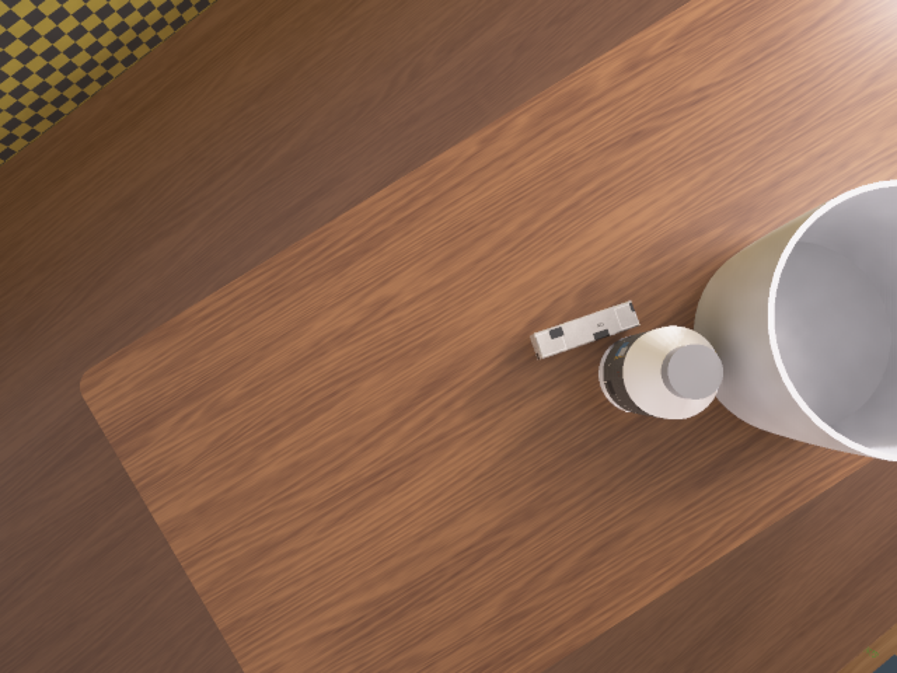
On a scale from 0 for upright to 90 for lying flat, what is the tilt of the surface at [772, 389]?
about 1°
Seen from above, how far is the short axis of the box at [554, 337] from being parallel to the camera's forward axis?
about 19°
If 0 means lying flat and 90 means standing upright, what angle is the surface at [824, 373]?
about 0°
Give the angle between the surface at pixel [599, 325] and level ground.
about 0°
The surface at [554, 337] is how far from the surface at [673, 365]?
about 110 mm
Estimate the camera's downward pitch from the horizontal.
about 86°
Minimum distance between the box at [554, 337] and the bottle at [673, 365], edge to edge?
about 5 mm
